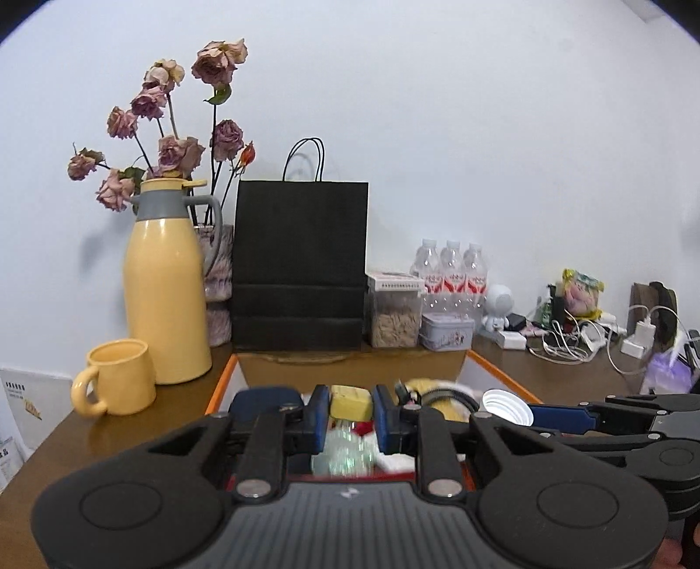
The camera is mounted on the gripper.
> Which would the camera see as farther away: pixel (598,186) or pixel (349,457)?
pixel (598,186)
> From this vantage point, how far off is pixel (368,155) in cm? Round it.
66
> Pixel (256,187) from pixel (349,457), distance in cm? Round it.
50
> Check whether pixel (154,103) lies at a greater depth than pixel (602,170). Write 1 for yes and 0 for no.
0
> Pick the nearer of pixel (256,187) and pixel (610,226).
pixel (256,187)
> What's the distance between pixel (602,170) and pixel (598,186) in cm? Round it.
7
